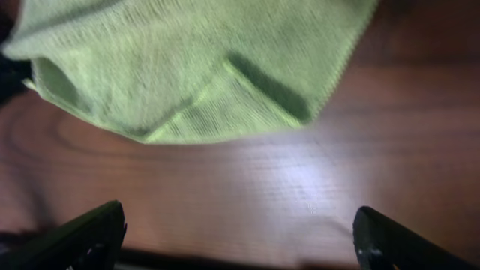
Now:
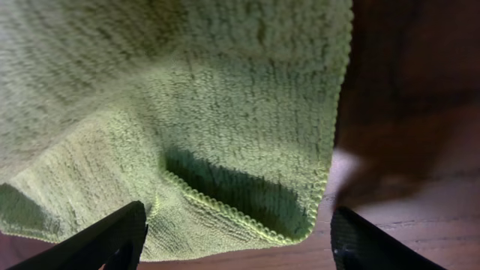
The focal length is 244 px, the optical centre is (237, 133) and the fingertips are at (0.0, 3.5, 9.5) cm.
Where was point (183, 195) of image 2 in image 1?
[238, 82]
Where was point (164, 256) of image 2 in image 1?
[191, 137]
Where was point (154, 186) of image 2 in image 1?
[205, 84]
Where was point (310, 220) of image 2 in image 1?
[313, 115]
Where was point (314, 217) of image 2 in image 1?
[316, 114]
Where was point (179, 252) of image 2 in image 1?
[206, 135]
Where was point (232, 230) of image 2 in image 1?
[263, 111]
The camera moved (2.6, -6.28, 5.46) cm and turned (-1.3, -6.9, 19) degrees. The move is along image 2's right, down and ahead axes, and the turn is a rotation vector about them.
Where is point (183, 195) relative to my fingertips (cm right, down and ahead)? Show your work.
Same point in image 1: (238, 82)
Lens distortion: small
Without the rotation = (238, 82) rotated by (1.3, 6.9, -19) degrees = (249, 74)
Shift in y = 74 - 195 = -121 px
Pixels from centre = 74 - 133 = -59 px
Depth = (focal length * move down - pixels from centre * move ahead) / shift = (244 * (-6.28) - (-59) * 5.46) / (-121) = (-1532.32 - (-322.14)) / (-121) = -1210.18 / (-121) = 10.0 cm
Right of the camera = (x - centre x) * depth / focal length = (183 - 237) * 10.0 / 244 = -2.2 cm
Down from the camera = (y - centre y) * depth / focal length = (195 - 133) * 10.0 / 244 = 2.5 cm
Offset = (right, down, depth) - fingertips = (-2.2, 2.5, 10.0) - (0.0, 3.5, 9.5) = (-2.2, -1.0, 0.5) cm
Between the fingers? maybe
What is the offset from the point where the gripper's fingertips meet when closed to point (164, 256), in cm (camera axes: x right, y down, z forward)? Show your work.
Same point in image 1: (191, 137)
Lens distortion: small
Without the rotation = (191, 137) rotated by (1.3, 6.9, -19) degrees = (223, 141)
Shift in y = 141 - 256 = -115 px
Pixels from centre = 141 - 133 = 8 px
Depth = (focal length * move down - pixels from centre * move ahead) / shift = (244 * (-6.28) - 8 * 5.46) / (-115) = (-1532.32 - 43.68) / (-115) = -1576 / (-115) = 13.7 cm
Right of the camera = (x - centre x) * depth / focal length = (164 - 237) * 13.7 / 244 = -4.1 cm
Down from the camera = (y - centre y) * depth / focal length = (256 - 133) * 13.7 / 244 = 6.9 cm
Offset = (right, down, depth) - fingertips = (-4.1, 6.9, 13.7) - (0.0, 3.5, 9.5) = (-4.1, 3.4, 4.2) cm
Between the fingers? no
